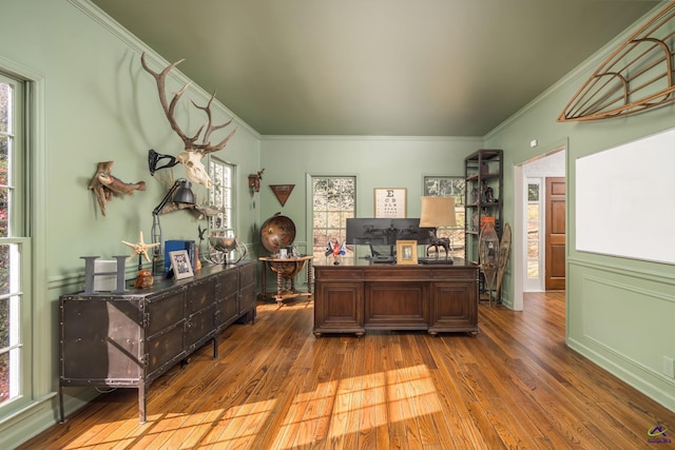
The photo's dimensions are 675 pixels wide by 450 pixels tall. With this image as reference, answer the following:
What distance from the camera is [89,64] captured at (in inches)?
88.5

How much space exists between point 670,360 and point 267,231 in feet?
16.2

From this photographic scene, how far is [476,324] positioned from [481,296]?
1.88 m

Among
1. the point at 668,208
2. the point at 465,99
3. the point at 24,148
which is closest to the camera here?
the point at 24,148

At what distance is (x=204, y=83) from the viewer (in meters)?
3.53

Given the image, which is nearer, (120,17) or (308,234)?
(120,17)

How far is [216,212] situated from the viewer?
12.3 feet

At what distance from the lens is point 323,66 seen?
3.11 meters

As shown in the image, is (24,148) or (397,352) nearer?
(24,148)

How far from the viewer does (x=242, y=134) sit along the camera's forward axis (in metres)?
5.00

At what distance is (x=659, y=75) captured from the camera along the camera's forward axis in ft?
7.47

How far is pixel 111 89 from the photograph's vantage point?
8.03 feet

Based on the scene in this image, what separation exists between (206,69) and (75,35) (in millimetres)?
1165

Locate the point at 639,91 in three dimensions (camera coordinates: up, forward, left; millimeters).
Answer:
(1030, 2459, -2324)

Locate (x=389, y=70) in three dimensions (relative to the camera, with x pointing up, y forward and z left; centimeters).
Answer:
(154, 317, -52)

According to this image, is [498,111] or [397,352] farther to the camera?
[498,111]

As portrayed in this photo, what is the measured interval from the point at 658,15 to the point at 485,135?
3.72 metres

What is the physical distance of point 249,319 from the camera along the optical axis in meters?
3.98

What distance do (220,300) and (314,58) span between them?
8.00 ft

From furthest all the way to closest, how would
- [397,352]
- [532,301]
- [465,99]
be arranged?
[532,301], [465,99], [397,352]

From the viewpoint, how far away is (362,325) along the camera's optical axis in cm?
356

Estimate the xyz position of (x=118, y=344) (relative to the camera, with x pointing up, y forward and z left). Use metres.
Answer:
(-0.75, 2.00, 1.37)

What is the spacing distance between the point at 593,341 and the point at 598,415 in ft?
3.50
